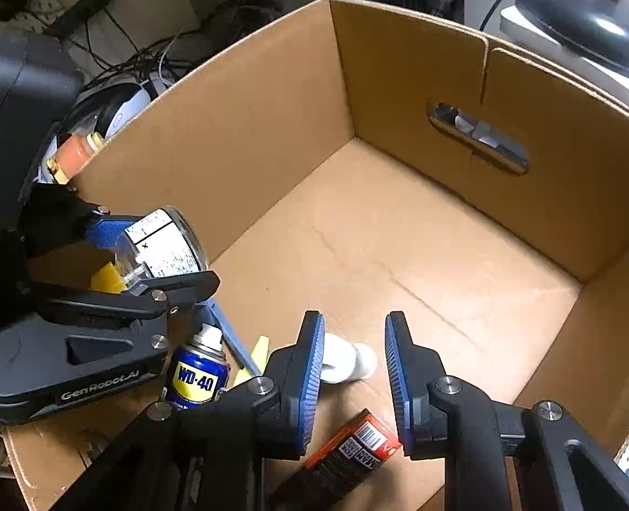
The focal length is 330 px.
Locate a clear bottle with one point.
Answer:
[168,242]

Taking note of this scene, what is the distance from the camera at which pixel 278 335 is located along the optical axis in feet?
0.83

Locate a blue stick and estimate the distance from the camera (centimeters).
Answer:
(233, 339), 24.8 centimeters

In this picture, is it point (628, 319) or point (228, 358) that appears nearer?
point (628, 319)

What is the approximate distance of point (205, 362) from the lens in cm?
21.3

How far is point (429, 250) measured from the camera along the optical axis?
0.25 meters

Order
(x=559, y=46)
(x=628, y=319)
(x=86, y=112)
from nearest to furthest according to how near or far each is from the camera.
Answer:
(x=628, y=319), (x=559, y=46), (x=86, y=112)

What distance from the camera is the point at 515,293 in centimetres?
21.9

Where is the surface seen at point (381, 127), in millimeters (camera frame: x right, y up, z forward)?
(59, 114, 279)

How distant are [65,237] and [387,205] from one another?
24.2 cm

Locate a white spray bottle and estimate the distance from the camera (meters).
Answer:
[349,364], 0.162 meters

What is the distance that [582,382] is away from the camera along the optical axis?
4.11 inches

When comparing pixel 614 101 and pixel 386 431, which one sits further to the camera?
pixel 386 431

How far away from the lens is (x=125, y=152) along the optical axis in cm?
18.0

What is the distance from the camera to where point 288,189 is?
1.013 feet

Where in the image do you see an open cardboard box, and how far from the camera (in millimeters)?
(507, 84), 148 millimeters

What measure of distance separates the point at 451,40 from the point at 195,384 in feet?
0.89

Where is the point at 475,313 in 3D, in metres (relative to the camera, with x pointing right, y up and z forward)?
(0.116, -0.044, 0.222)

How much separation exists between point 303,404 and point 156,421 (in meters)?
0.04

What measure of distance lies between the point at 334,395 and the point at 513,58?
24.1 cm

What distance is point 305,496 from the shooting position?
16.6 cm
